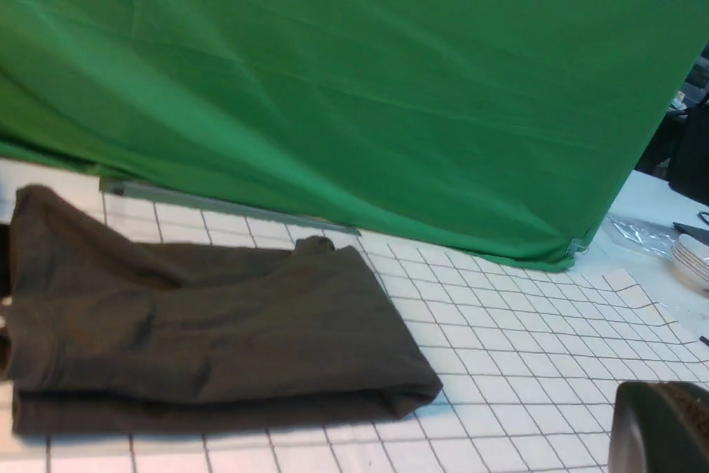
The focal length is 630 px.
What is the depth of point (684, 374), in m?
0.91
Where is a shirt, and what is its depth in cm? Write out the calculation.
Location: (183, 329)
Endpoints: (8, 306), (441, 383)
Apparent size = √((441 - 8)² + (383 - 306)²) = 440 px
True size ≈ 32.4 cm
Depth = focal length · true size / apparent size = 630 · 32.4 / 440 = 46.4 cm
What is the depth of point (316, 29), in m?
0.67
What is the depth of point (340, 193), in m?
0.79
